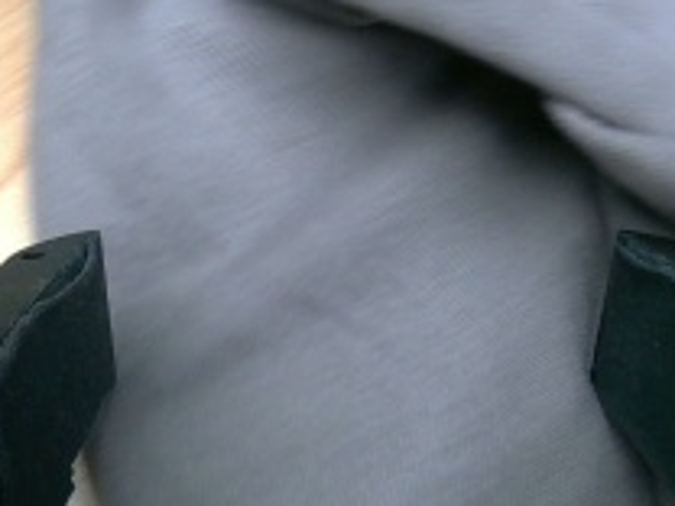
* **the spot at pixel [345, 254] camera distance:** 101 mm
* **sensor-to-spot at pixel [621, 303] distance:** 93 mm
* **the spot at pixel [202, 423] distance from viewpoint:** 92 mm
* **camera depth of the spot at pixel [365, 309]:** 99 mm
* **estimated 3D distance, the spot at pixel [202, 423] to the spot at pixel [621, 303]:** 57 mm
